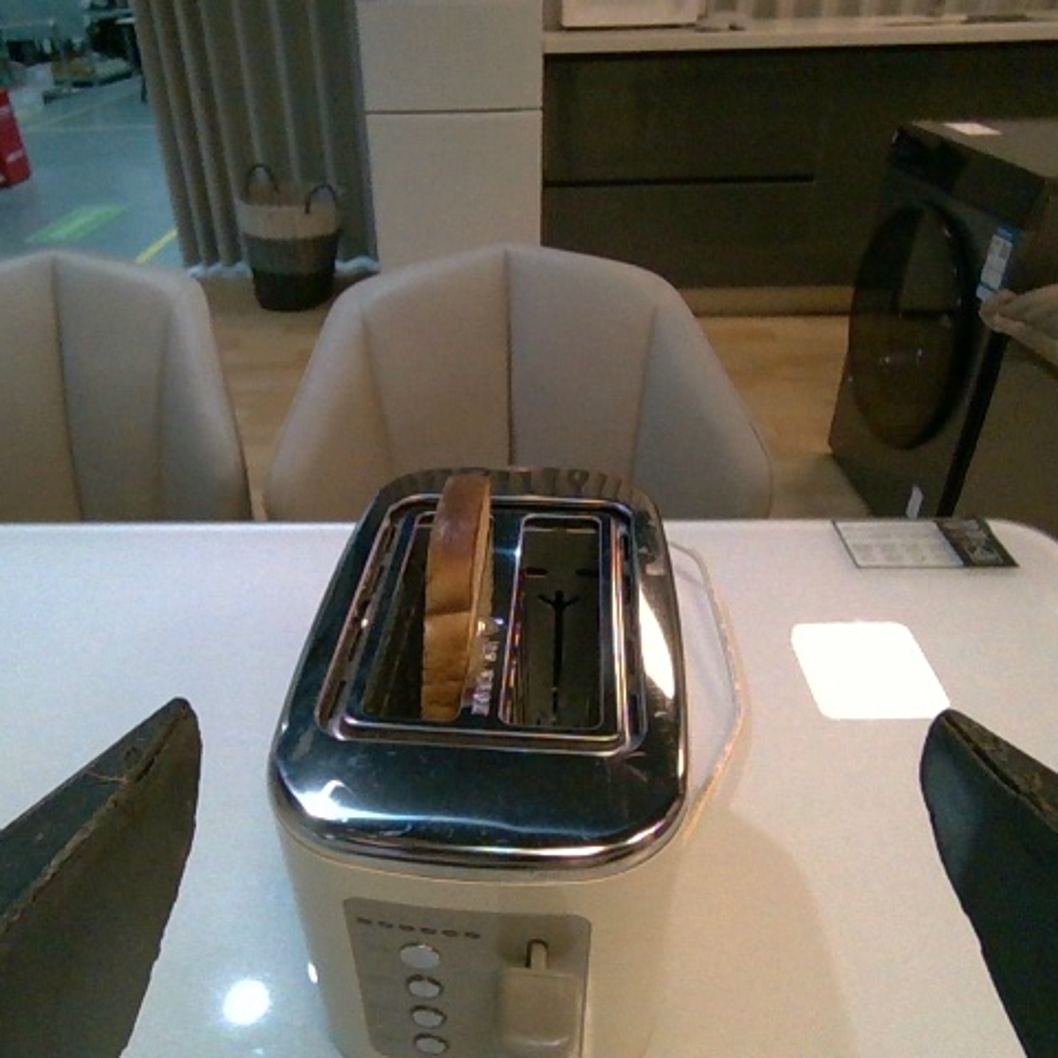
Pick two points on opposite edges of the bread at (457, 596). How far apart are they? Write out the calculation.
Actual size ~ 2.6 cm
Endpoints: (426, 594), (488, 598)
Size in the image = sqrt((488 - 426)**2 + (598 - 594)**2) = 62 px
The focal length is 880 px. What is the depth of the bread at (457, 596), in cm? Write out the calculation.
Distance from the camera = focal length * actual size / size in the image = 880 * 2.6 / 62 = 36.9 cm
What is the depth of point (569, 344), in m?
0.91
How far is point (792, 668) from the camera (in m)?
0.62
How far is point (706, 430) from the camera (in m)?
0.86
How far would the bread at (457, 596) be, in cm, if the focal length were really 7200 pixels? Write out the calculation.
Distance from the camera = focal length * actual size / size in the image = 7200 * 2.6 / 62 = 301.9 cm
